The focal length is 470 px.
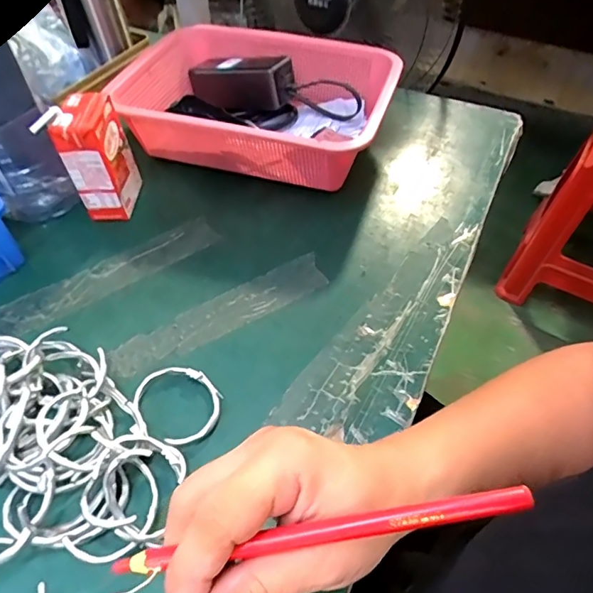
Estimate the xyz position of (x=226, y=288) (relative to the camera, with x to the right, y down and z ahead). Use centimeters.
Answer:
(-6.6, -0.7, 44.5)

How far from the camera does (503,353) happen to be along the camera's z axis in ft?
3.993

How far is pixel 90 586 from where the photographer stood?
29.5 cm

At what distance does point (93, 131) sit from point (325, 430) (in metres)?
0.328

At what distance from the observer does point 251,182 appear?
0.529 metres

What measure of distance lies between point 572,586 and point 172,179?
50.5 centimetres

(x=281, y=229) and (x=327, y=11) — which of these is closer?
(x=281, y=229)

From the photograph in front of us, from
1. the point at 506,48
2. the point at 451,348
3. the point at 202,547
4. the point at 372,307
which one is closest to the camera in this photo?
the point at 202,547

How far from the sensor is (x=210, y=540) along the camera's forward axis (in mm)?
174

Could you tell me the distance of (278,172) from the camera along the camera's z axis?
0.509 m

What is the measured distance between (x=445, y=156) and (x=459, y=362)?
76.3cm

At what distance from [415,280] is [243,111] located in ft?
1.045

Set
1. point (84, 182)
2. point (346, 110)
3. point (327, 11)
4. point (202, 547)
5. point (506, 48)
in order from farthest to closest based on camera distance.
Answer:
point (506, 48) > point (327, 11) > point (346, 110) > point (84, 182) > point (202, 547)

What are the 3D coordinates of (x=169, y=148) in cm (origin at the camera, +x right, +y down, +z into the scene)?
(-14.3, -16.6, 53.5)

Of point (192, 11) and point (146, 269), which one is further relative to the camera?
point (192, 11)

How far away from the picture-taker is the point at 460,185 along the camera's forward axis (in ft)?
1.720

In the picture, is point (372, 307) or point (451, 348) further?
point (451, 348)

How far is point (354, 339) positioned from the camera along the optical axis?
40.2 centimetres

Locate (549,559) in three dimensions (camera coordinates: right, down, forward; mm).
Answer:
(103, 107, 190)

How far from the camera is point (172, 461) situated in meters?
0.330

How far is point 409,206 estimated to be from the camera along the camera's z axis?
1.649 feet

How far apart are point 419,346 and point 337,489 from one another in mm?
225

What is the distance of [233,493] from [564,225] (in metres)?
1.254
